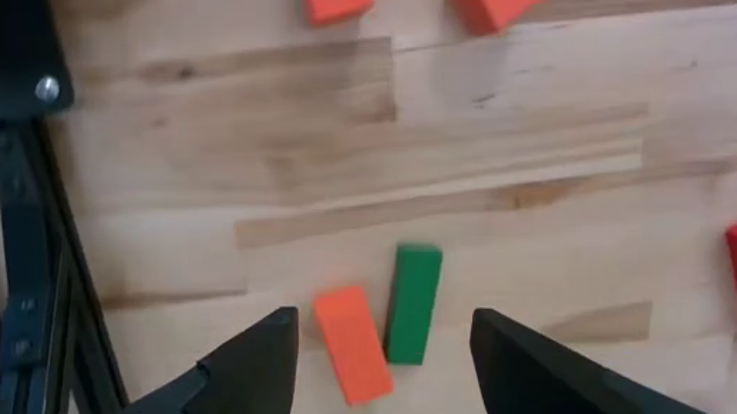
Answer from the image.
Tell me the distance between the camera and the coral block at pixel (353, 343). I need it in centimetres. 26.3
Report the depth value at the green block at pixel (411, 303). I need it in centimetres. 27.8
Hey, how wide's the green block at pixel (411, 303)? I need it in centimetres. 2.7
